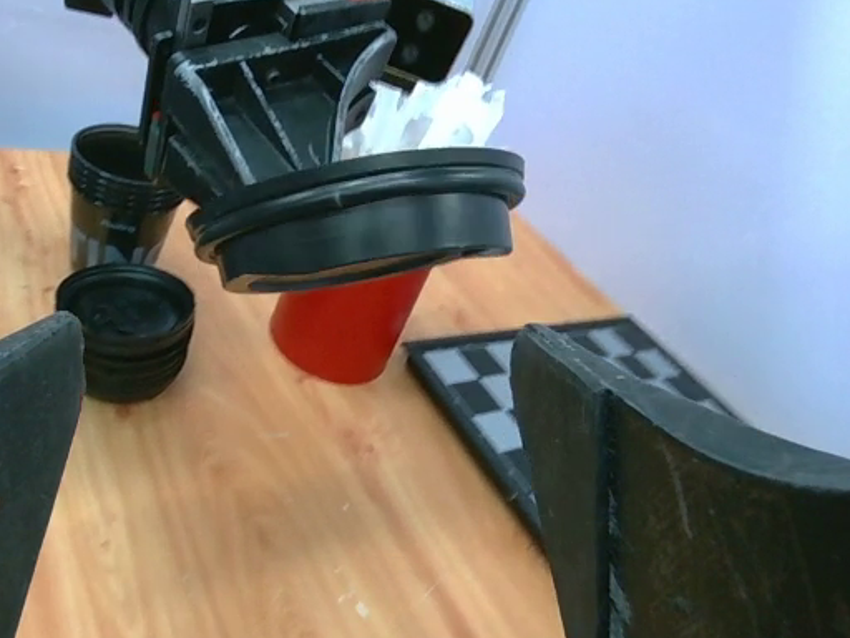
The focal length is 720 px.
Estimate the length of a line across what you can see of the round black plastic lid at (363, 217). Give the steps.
Real size ≈ 8.6 cm
Opposite edges: (197, 248), (523, 189)
Size in pixels = sqrt((523 - 197)^2 + (248 - 189)^2) = 331 px
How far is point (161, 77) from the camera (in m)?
0.252
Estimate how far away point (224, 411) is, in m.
0.506
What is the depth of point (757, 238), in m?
0.696
